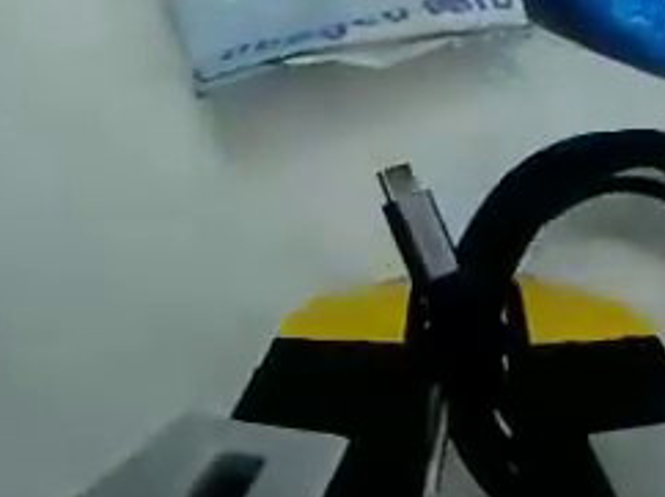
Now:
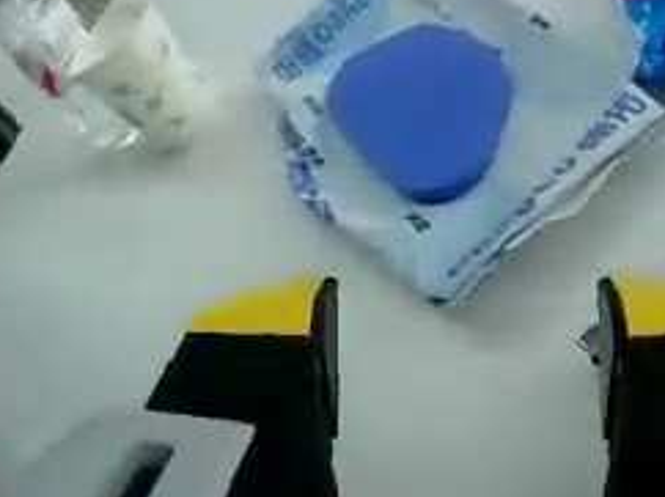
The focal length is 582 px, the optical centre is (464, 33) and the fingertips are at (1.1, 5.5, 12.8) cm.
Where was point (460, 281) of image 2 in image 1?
[227, 67]
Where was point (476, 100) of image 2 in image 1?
out of view
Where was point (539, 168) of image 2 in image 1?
[371, 3]
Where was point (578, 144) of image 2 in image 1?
[423, 1]
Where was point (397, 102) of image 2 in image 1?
out of view
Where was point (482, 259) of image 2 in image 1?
[260, 57]
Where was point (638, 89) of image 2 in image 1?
out of view
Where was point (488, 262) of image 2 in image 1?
[264, 63]
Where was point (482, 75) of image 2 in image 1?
out of view
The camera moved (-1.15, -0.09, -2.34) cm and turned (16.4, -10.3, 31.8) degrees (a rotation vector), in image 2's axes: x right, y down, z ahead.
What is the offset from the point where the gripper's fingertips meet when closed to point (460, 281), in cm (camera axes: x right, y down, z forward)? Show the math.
Match in image 1: (227, 67)
Lens distortion: too large to triangulate
Depth by eye ≈ 16.9 cm
Right of the camera ≈ -0.1 cm
Down from the camera ≈ 7.7 cm
Offset = (right, down, depth) - fingertips = (-0.1, 7.7, 16.9) - (1.1, 5.5, 12.8) = (-1.2, 2.2, 4.1) cm
Between the fingers? no
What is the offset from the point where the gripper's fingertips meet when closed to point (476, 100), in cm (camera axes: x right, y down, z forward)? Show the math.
Match in image 1: out of view, so can't triangulate
Depth by eye ≈ 23.9 cm
Right of the camera = (x - centre x) × depth / focal length = (476 - 464) × 23.9 / 582 = 0.5 cm
Down from the camera = (y - centre y) × depth / focal length = (100 - 33) × 23.9 / 582 = 2.8 cm
Offset = (right, down, depth) - fingertips = (0.5, 2.8, 23.9) - (1.1, 5.5, 12.8) = (-0.6, -2.7, 11.1) cm
Between the fingers? no
